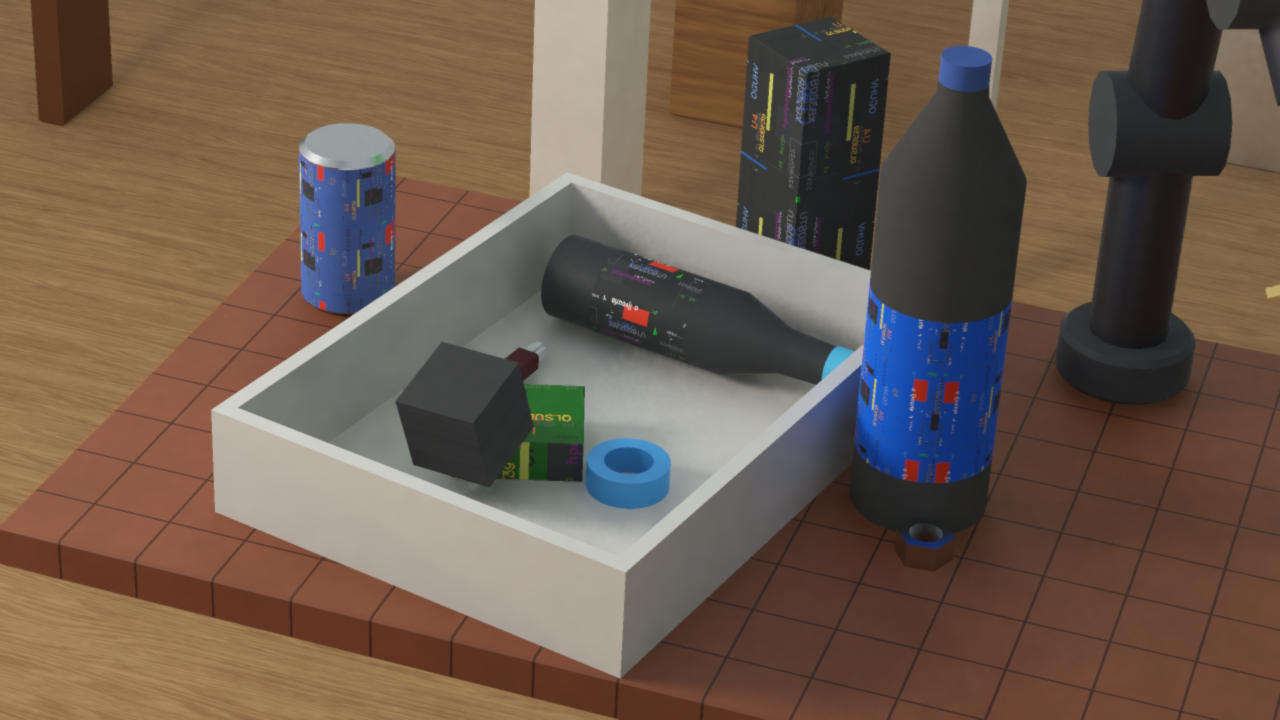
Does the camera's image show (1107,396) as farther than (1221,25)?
Yes

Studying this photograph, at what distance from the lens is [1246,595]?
5.840 ft

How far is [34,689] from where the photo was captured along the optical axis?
2.894m

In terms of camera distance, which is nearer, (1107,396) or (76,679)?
(1107,396)

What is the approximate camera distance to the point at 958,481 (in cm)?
180.5

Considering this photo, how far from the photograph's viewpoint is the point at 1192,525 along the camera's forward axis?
184.5cm

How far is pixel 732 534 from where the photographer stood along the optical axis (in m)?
1.757

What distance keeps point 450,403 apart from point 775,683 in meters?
0.271

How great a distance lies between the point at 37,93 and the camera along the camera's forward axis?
3965mm

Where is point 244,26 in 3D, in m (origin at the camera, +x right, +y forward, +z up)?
(-0.588, 4.293, 0.496)

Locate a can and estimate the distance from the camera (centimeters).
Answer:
[346,217], 198.3 centimeters

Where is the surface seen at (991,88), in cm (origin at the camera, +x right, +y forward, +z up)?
(42.5, 349.4, 32.8)

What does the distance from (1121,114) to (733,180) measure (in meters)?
2.068

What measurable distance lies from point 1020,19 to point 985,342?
108.58 inches

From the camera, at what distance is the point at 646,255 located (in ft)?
6.715

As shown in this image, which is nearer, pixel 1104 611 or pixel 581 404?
pixel 1104 611

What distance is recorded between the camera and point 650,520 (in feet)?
5.962

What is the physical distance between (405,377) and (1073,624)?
19.09 inches
